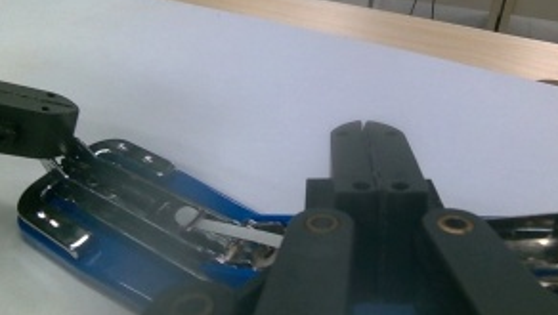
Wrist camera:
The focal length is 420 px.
Say the depth of the stapler at (142, 197). Roughly is fine.
roughly 17 centimeters
Say the depth of the surface at (193, 151). Roughly is fine.
roughly 22 centimeters
Say the depth of the surface at (88, 260). Roughly is fine.
roughly 17 centimeters
